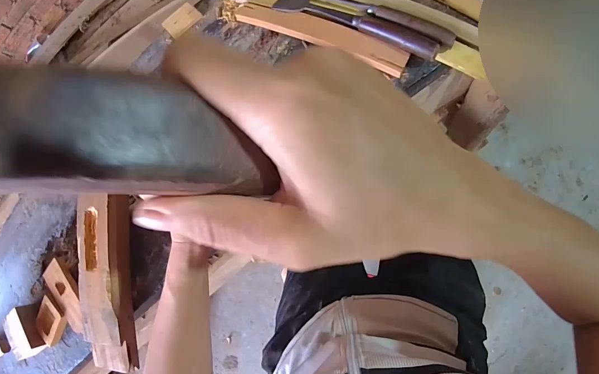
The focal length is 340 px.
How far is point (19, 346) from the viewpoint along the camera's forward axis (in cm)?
47.4

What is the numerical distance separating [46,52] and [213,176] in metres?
1.43

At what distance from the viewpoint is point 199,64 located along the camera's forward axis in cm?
10.3

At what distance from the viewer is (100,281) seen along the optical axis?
0.47 meters

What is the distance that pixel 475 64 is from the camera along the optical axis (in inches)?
18.76

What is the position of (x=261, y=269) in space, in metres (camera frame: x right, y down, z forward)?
(-0.130, 0.283, 1.147)

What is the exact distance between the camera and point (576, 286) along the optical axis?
152 millimetres

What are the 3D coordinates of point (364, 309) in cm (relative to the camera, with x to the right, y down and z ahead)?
(7.9, 14.4, 38.5)

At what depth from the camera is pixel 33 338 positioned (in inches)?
19.31

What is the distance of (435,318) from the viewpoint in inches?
14.54

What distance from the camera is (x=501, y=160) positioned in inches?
42.84

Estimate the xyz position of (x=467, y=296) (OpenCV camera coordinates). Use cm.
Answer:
(25.9, 15.8, 45.7)

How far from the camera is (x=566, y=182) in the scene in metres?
1.03
